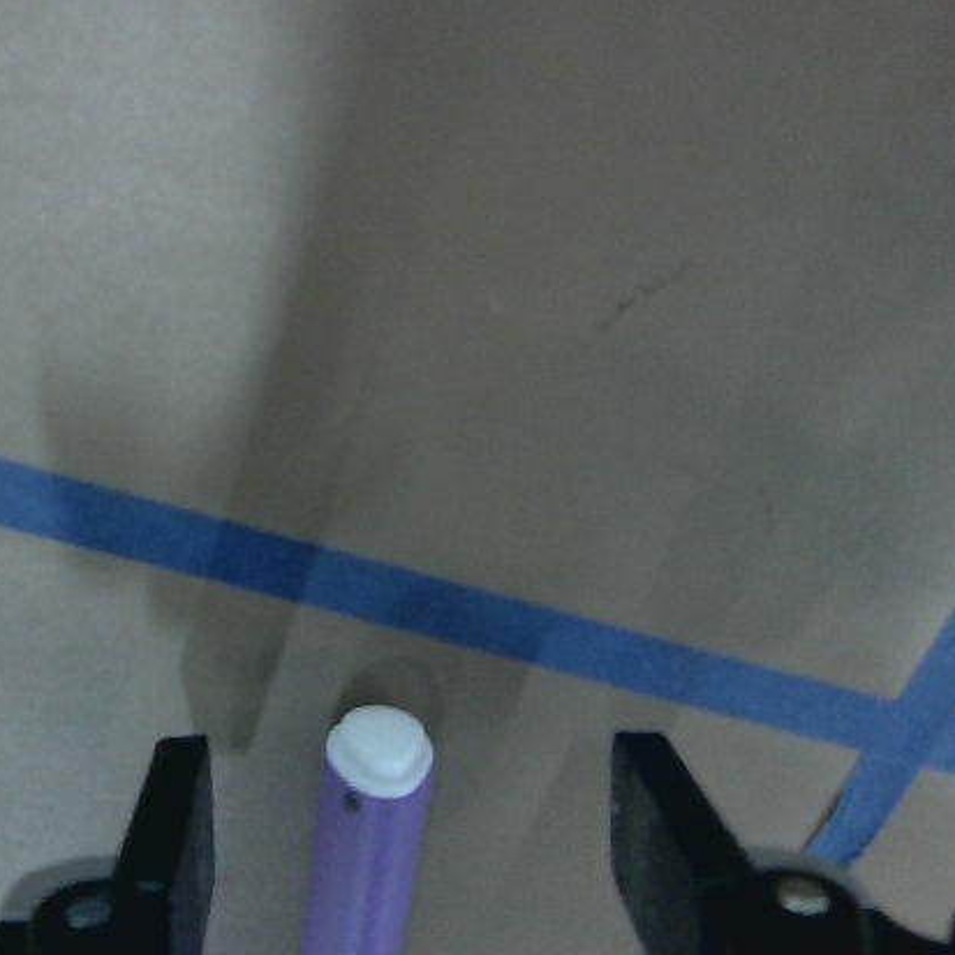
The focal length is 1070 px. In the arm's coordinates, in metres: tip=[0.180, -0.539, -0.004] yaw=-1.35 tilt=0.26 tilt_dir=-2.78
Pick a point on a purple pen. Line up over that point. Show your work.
Purple pen: at (378, 752)
Spot straight below the gripper: (408, 788)
Gap right in the image: about -0.005 m
Gap up in the image: about 0.011 m
Image right, in the arm's axes = (cos(yaw), sin(yaw)) = (cos(-1.35), sin(-1.35)) = (0.219, -0.976)
Image up, in the arm's axes = (-sin(yaw), cos(yaw)) = (0.976, 0.219)
Move = gap right * image right + gap up * image up = -0.005 * (0.219, -0.976) + 0.011 * (0.976, 0.219) = (0.010, 0.007) m
Goal = tip + move = (0.180, -0.539) + (0.010, 0.007) = (0.190, -0.532) m
Length of the move = sqrt(0.010^2 + 0.007^2) = 0.012 m
Already lined up (within 0.02 m)? 0.012 < 0.02, so yes
